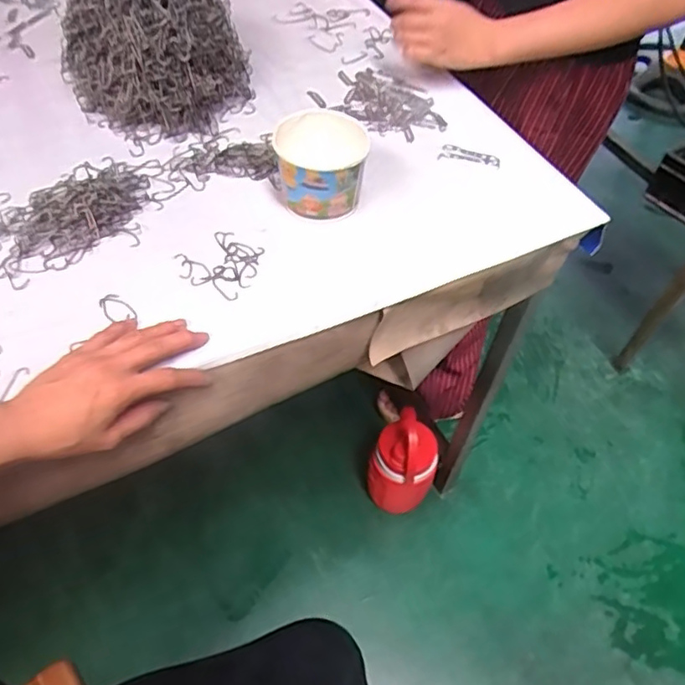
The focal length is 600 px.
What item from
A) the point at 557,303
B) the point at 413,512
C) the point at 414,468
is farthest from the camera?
the point at 557,303

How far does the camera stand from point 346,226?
1.965 ft

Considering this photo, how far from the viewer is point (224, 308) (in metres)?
0.530

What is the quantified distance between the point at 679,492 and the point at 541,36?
0.993 meters

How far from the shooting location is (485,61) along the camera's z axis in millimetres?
696

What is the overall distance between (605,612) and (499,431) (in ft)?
1.321

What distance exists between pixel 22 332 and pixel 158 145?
0.886ft

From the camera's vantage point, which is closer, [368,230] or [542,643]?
[368,230]

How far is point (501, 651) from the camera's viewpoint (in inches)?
42.17

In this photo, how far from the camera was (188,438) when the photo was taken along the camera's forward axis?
541 mm

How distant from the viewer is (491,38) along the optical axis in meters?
0.674

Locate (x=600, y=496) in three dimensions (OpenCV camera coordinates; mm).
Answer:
(542, 322, 1251)

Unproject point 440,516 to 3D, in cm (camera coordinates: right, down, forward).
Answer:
(19.9, 35.5, 121.8)

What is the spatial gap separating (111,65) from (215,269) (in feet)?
0.885

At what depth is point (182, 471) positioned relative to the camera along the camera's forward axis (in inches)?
45.45

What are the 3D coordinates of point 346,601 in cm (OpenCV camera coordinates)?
(0.7, 47.4, 109.0)

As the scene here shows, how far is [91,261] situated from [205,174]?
0.156 metres

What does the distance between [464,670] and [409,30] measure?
1018 mm

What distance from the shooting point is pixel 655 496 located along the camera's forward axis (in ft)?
4.083

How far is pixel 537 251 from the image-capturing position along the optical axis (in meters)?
0.596

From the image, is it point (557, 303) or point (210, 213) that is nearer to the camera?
point (210, 213)

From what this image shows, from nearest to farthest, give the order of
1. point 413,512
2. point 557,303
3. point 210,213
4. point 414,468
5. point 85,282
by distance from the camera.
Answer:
point 85,282, point 210,213, point 414,468, point 413,512, point 557,303

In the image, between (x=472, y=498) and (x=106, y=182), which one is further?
(x=472, y=498)
